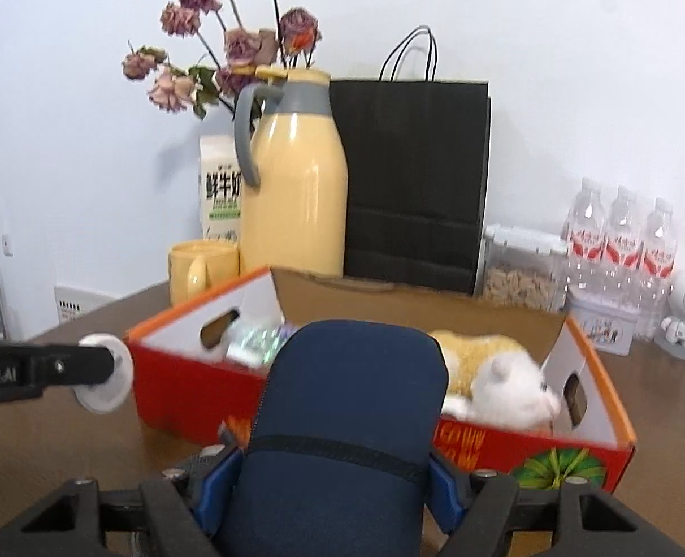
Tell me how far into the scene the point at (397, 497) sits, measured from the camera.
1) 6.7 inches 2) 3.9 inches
2

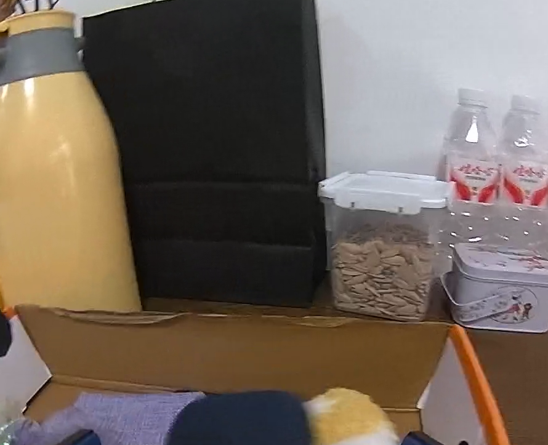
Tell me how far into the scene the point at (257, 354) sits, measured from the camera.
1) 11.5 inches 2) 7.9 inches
1

